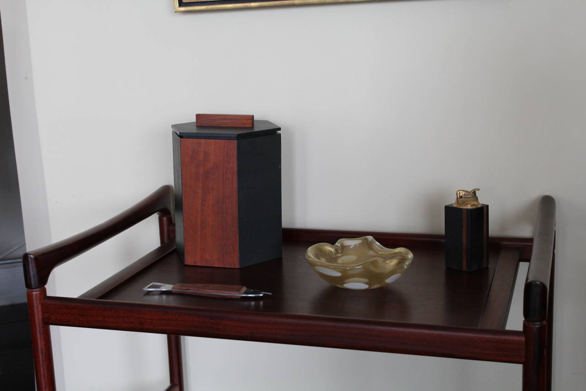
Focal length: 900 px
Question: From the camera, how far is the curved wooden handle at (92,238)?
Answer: 1.44 m

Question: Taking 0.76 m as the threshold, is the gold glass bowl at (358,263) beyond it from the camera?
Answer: Yes

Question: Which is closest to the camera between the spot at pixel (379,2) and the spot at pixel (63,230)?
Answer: The spot at pixel (379,2)

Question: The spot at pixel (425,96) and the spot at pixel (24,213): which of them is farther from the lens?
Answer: The spot at pixel (24,213)

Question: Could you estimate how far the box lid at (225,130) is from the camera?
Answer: 1.49 m

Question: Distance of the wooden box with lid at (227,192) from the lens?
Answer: 1.47 m

